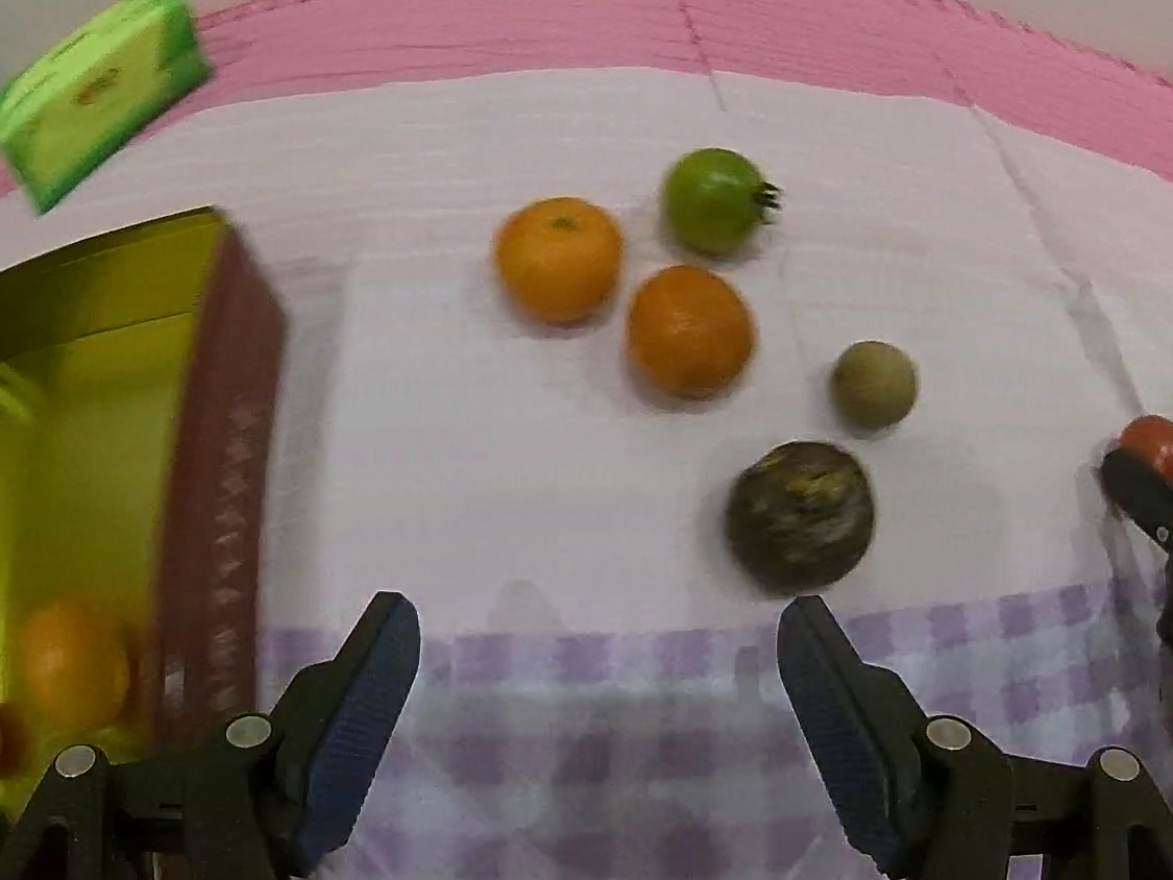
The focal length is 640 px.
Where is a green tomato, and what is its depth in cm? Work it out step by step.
Pixel: (715, 199)
Opposite edges: (673, 165), (751, 240)
Apparent size = sqrt((751 - 673)^2 + (240 - 165)^2) = 108 px
Real size ≈ 3.5 cm
Depth = focal length * real size / apparent size = 640 * 3.5 / 108 = 20.7 cm
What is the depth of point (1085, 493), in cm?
17.3
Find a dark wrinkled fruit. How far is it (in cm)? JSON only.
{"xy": [799, 517], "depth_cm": 14.9}
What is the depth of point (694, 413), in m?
0.186
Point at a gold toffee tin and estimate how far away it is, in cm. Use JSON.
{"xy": [218, 395], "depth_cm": 14.7}
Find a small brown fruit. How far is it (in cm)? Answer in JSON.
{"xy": [875, 385], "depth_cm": 16.9}
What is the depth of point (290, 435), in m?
0.182
